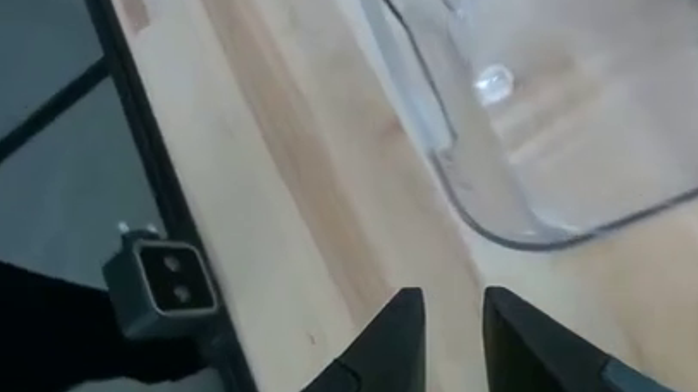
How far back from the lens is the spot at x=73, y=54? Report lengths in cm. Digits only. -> 169.1
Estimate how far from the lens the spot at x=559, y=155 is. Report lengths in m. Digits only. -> 0.259
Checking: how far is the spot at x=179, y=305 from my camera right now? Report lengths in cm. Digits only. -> 29.7
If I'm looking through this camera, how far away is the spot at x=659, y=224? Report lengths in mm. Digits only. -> 234
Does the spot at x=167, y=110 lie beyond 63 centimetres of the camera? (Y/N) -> N
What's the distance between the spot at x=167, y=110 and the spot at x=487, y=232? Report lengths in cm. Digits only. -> 22.3
